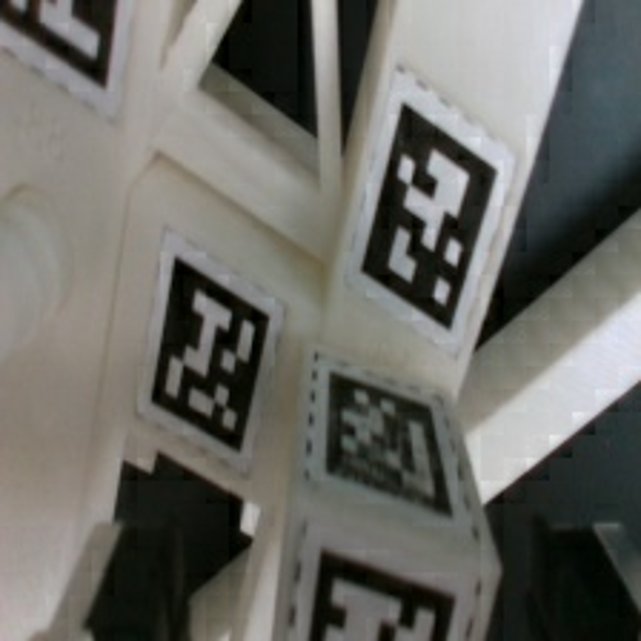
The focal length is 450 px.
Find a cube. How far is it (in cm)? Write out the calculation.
Location: (387, 536)
Edge pixels: (294, 493), (481, 518)
Apparent span = sqrt((481 - 294)^2 + (518 - 493)^2) = 189 px
Physical span ≈ 3.0 cm
Depth = focal length * physical span / apparent span = 450 * 3.0 / 189 = 7.1 cm
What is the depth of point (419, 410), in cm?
8.9
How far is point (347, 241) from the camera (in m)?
0.092
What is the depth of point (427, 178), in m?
0.090
